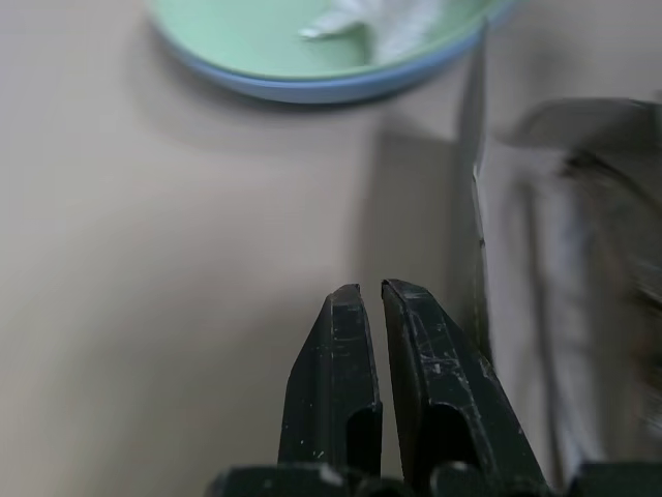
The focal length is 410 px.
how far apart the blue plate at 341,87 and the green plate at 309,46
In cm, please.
about 5.2 cm
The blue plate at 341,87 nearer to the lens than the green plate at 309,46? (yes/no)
yes
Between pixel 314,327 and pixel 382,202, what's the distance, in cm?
about 10.6 cm
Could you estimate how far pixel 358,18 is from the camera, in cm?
about 20.6 cm
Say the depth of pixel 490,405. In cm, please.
about 6.1 cm
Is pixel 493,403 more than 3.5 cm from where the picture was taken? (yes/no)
yes
